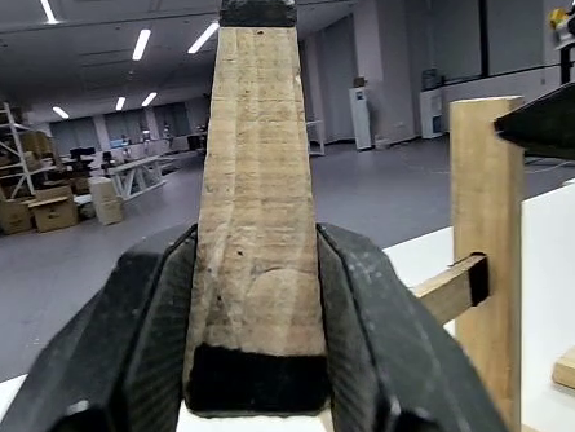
Question: From where this photo was taken, how far away is the point at column 237, row 344, in inches?
Answer: approx. 3.3 inches

Question: Is distance camera to the point at column 116, row 272 smaller than 5.3 inches?
Answer: yes

Question: What's the range from the camera to the point at column 496, row 336, in inches?
Answer: approx. 9.9 inches

Question: Of the two, the point at column 565, row 104 and the point at column 277, row 408, which is closest to the camera?
Answer: the point at column 277, row 408

Question: how far the point at column 496, row 336 from the point at column 70, row 329
Measure in inches.
Answer: approx. 10.2 inches

